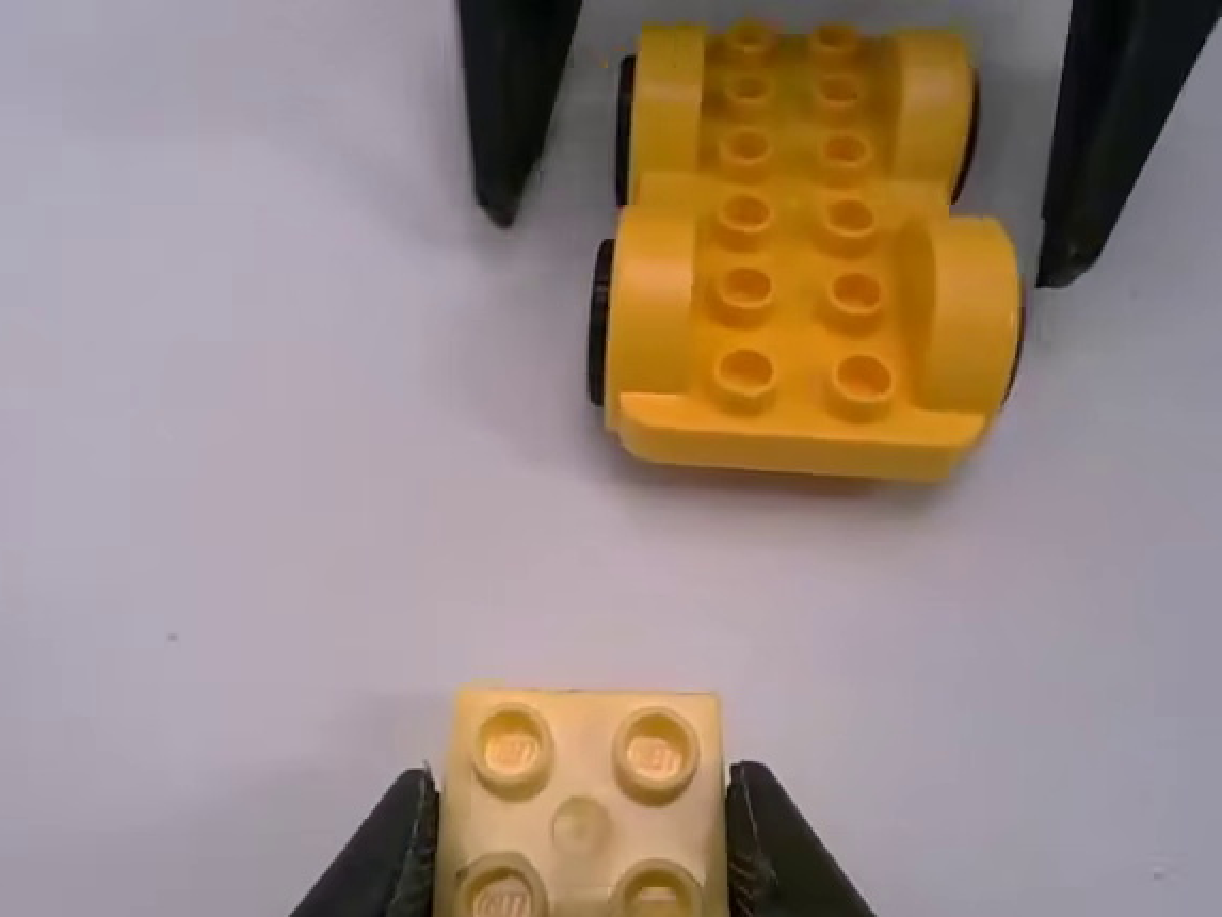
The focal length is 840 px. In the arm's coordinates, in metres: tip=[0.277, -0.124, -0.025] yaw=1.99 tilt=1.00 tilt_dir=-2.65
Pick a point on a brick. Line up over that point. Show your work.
Brick: pixel (583, 856)
Spot straight below the gripper: (576, 847)
Error right in the picture ≈ 0.002 m
Error up in the picture ≈ -0.004 m
Picture right, in the arm's axes = (cos(yaw), sin(yaw)) = (cos(1.99), sin(1.99)) = (-0.407, 0.913)
Picture up, in the arm's axes = (-sin(yaw), cos(yaw)) = (-0.913, -0.407)
Move = error right × picture right + error up × picture up = 0.002 × (-0.407, 0.913) + (-0.004) × (-0.913, -0.407) = (0.003, 0.003) m
Target = tip + move = (0.277, -0.124) + (0.003, 0.003) = (0.280, -0.121) m
Distance to move = √(0.003² + 0.003²) = 0.004 m
Lined up already (within 0.02 m)? 0.004 < 0.02, so yes
